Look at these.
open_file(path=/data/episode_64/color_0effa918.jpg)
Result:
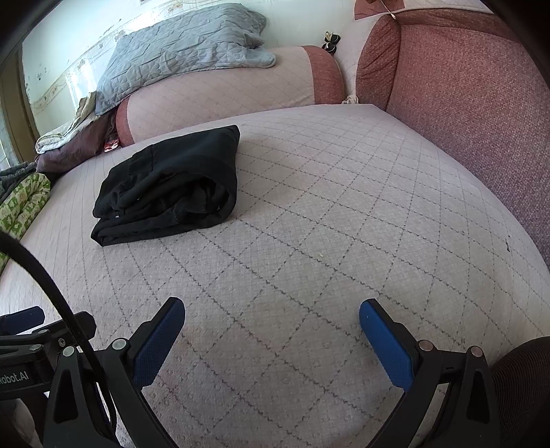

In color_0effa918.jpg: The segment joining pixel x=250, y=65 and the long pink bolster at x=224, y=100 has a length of 14 centimeters.
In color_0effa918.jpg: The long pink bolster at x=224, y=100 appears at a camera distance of 53 centimeters.
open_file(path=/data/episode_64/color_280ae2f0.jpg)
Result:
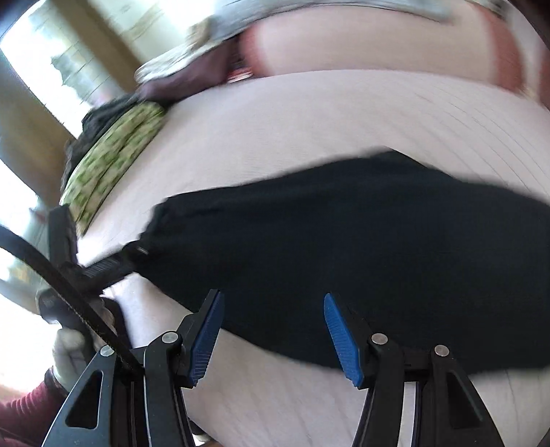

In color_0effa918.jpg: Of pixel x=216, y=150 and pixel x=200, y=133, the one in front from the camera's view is pixel x=216, y=150.
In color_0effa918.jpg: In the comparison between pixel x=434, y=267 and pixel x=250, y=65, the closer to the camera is pixel x=434, y=267.
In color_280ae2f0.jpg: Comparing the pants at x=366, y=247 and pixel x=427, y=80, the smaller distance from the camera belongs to the pants at x=366, y=247.
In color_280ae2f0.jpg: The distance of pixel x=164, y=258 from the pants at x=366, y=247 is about 26 centimeters.
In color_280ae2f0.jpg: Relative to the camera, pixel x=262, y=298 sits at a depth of 22 centimeters.
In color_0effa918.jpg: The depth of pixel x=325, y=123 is 37 centimeters.
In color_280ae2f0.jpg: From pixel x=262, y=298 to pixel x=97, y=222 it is 59 centimeters.
